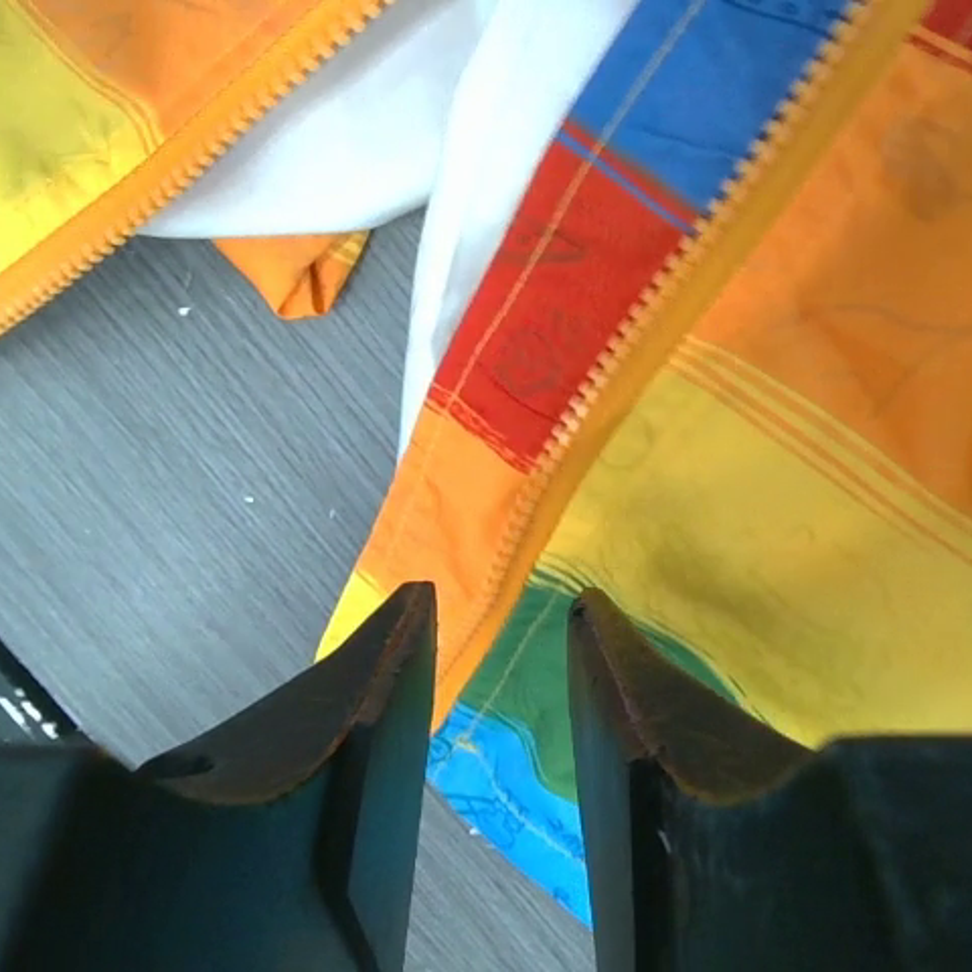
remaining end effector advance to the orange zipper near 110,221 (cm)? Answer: 6.7 cm.
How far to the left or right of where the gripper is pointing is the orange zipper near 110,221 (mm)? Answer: Left 75 mm.
